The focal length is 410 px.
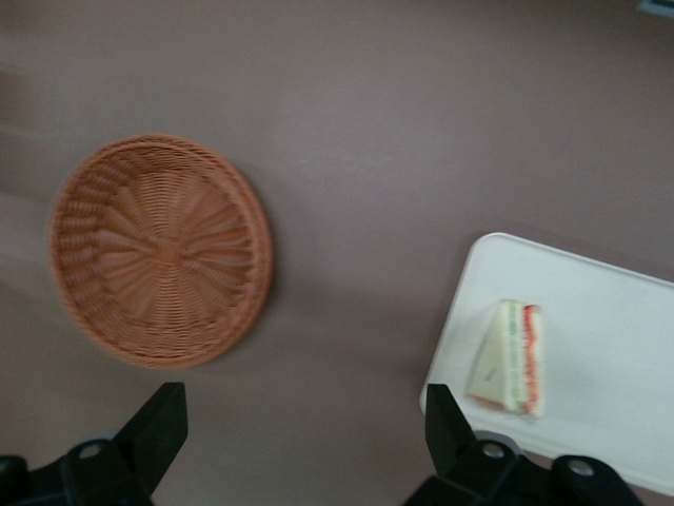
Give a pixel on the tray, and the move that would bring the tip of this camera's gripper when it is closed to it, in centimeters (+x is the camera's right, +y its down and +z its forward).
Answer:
[611,348], offset (36.3, 6.4, 36.1)

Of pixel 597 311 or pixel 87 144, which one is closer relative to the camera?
pixel 597 311

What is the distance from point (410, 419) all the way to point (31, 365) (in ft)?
1.823

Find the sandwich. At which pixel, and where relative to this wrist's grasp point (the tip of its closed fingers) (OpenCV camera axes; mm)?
(510, 357), offset (230, 74, 356)

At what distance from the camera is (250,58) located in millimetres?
524

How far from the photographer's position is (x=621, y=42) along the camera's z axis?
1.593ft

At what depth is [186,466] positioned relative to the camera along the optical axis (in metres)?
0.593

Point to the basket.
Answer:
[159, 248]

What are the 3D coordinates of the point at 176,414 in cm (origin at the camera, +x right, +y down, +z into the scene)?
(-5.7, 5.4, 14.1)

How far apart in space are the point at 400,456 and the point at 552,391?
22.2 cm

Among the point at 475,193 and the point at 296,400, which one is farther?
the point at 296,400

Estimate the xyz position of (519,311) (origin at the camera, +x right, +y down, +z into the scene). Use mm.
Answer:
(232, 68, 526)

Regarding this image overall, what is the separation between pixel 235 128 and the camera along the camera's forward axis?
0.534 m

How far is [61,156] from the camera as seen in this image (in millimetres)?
559

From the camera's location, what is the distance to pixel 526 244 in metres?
0.518

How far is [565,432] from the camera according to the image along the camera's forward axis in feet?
1.775

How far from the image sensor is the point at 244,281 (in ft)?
1.783

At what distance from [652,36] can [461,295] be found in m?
0.378

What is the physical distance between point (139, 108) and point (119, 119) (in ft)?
0.106
